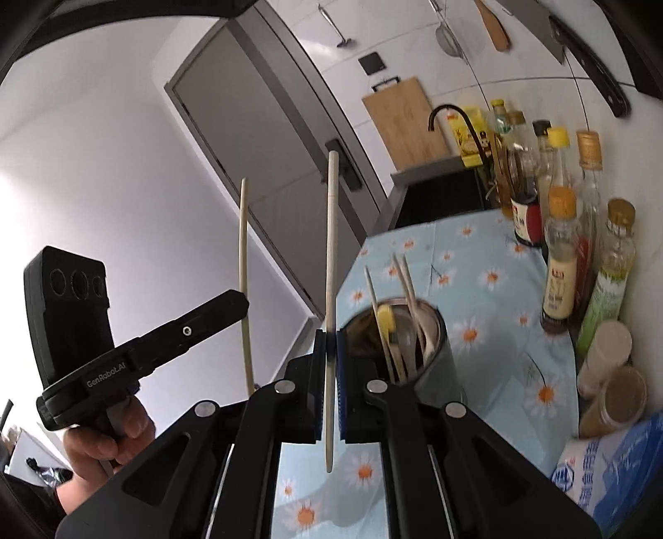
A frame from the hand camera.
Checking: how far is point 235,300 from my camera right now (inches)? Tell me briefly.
That's 5.7 in.
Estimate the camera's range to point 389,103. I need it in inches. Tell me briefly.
33.2 in, roughly.
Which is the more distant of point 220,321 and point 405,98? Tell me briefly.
Point 405,98, it's more distant.
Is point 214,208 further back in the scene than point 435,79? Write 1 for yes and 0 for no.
1
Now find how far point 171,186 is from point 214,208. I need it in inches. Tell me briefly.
Approximately 13.0 in.
